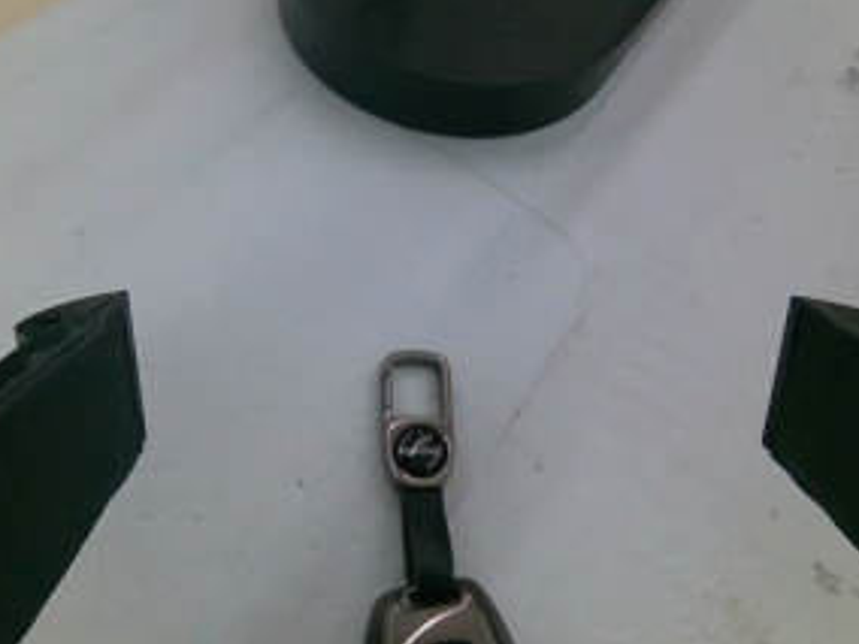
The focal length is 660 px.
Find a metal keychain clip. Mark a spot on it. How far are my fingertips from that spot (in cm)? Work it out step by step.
Where the fingertips would meet: at (443, 327), depth ~ 11.4 cm
Metal keychain clip: at (415, 433), depth ~ 19.0 cm
Ahead = object depth - fingertip depth = 19.0 - 11.4 = 7.6 cm
Right of the fingertips ~ -0.1 cm
Down from the fingertips ~ 3.6 cm
Total distance = sqrt(ahead**2 + right**2 + down**2) = sqrt(7.6**2 + (-0.1)**2 + 3.6**2) = 8.4 cm
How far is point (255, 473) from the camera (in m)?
0.19
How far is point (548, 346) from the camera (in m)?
0.22
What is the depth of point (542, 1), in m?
0.30
